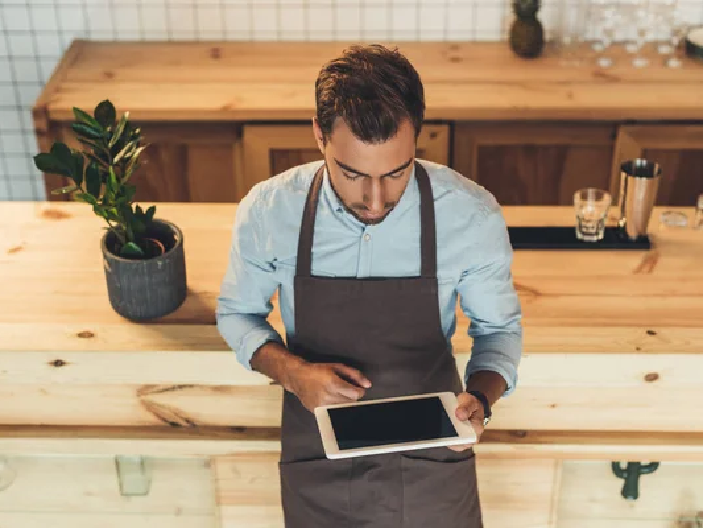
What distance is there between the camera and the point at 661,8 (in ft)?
12.3

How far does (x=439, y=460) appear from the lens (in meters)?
2.00

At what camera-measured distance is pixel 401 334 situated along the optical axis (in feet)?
6.34

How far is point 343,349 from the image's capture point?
76.5 inches

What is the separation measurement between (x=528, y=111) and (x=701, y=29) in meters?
0.87

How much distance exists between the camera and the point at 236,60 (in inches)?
146

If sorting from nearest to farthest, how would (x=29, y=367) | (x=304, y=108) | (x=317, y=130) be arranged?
(x=317, y=130) → (x=29, y=367) → (x=304, y=108)

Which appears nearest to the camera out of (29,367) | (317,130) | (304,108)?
(317,130)

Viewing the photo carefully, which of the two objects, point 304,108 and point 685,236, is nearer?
point 685,236

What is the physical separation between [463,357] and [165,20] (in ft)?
7.54

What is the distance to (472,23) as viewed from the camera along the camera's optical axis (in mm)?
3804

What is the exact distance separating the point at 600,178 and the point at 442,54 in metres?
0.73

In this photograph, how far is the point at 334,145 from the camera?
5.52ft

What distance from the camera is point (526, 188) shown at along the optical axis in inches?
141

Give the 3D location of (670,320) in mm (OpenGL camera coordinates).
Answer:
(651, -114, -2098)

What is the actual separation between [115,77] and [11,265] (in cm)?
142

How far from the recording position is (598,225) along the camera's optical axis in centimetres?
236

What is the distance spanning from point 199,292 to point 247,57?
172cm

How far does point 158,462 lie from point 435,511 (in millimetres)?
727

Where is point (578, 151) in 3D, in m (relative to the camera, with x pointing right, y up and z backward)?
(0.76, 0.38, -3.47)

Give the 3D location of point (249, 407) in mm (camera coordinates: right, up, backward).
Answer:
(-221, -311, -2243)

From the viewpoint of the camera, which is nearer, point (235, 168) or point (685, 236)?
point (685, 236)
